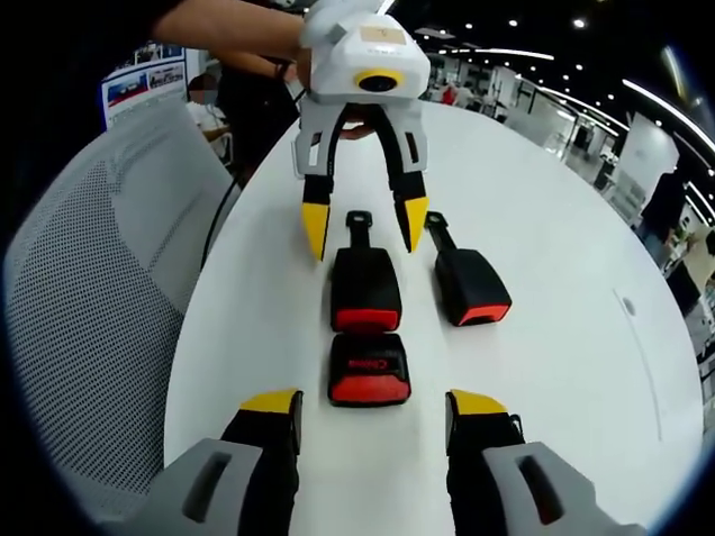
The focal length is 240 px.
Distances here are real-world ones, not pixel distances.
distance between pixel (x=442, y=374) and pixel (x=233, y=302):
18.7 centimeters.
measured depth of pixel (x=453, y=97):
360.2 centimeters.
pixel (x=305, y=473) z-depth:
10.8 centimeters.
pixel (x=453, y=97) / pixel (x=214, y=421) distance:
536.4 centimeters.
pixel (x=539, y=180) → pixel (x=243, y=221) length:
68.1 centimeters.
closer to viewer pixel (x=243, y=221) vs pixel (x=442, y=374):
Pixel (x=442, y=374).
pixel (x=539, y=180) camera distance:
47.2 centimeters.
